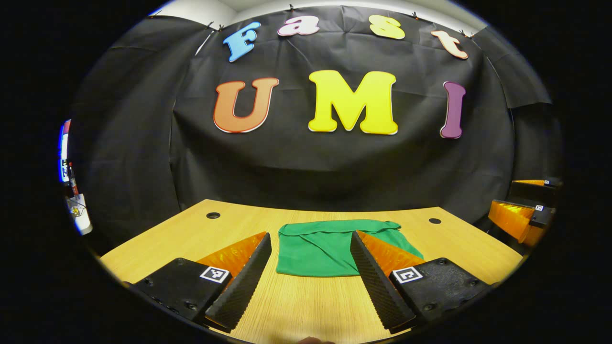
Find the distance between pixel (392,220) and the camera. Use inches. Roughly 18.6 inches
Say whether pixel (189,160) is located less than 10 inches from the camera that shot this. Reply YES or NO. NO
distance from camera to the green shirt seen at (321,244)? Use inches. Roughly 14.0 inches
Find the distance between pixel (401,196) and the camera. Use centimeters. Roughly 53.1 centimeters
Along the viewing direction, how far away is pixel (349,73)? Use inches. Roughly 17.3 inches
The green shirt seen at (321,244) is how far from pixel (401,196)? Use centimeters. Roughly 40.5 centimeters
